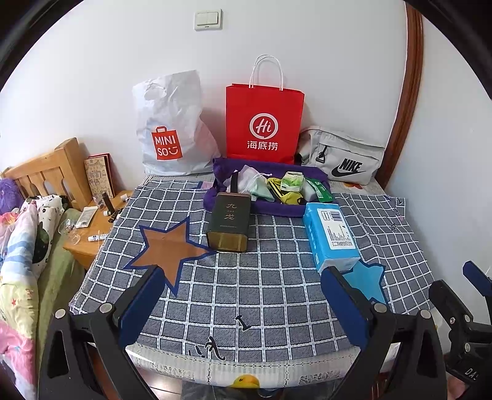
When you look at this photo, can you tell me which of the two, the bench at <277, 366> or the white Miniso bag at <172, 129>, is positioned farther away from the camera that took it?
The white Miniso bag lies farther out.
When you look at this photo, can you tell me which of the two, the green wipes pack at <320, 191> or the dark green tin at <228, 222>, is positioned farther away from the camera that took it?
The green wipes pack lies farther out.
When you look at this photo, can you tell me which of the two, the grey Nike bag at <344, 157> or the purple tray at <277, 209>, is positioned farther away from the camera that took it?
The grey Nike bag lies farther out.
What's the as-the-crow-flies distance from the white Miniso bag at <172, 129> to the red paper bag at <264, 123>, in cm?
I'd say 26.5 cm.
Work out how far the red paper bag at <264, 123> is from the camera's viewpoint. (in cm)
Around 51.5 cm.
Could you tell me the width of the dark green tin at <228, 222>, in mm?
Somewhere near 76 mm.
